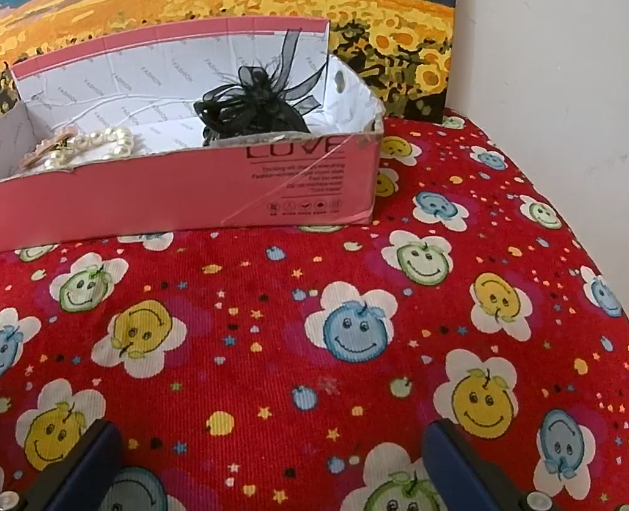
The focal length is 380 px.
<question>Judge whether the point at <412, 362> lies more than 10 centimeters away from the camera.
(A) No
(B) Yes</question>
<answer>(B)</answer>
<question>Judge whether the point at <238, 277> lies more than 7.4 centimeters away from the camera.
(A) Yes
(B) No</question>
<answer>(A)</answer>
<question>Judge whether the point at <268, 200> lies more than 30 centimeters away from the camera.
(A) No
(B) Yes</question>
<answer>(A)</answer>
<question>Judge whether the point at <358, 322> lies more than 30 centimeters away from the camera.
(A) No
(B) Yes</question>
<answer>(A)</answer>
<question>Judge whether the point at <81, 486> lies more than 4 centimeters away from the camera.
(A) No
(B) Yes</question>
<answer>(B)</answer>
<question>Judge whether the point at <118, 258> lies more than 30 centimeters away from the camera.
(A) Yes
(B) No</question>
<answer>(B)</answer>
